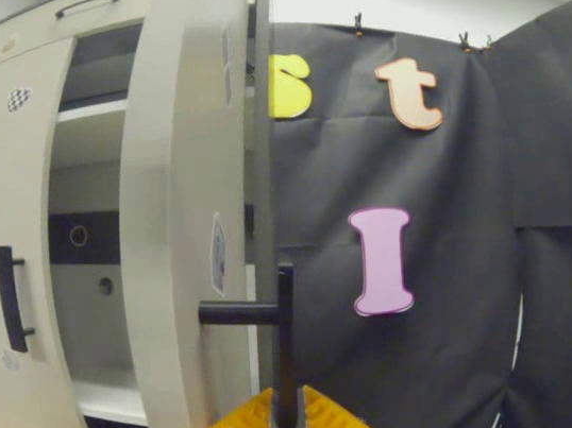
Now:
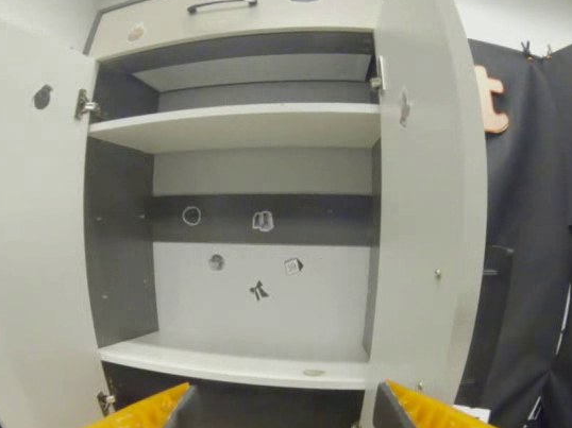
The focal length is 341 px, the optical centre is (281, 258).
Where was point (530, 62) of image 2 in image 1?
[468, 53]
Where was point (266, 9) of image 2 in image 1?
[127, 3]
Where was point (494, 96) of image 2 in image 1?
[425, 89]
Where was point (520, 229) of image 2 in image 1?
[458, 236]
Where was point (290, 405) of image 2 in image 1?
out of view
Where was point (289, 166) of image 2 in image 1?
hidden
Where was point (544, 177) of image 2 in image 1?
[485, 176]
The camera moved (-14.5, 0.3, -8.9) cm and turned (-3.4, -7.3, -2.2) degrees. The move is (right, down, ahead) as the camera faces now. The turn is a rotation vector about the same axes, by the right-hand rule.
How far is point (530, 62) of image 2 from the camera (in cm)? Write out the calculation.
Match in image 1: (468, 53)
Lens distortion: too large to triangulate
Estimated depth: about 79.4 cm
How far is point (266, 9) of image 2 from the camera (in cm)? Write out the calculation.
Match in image 1: (127, 3)
Lens distortion: too large to triangulate
Estimated depth: about 40.8 cm
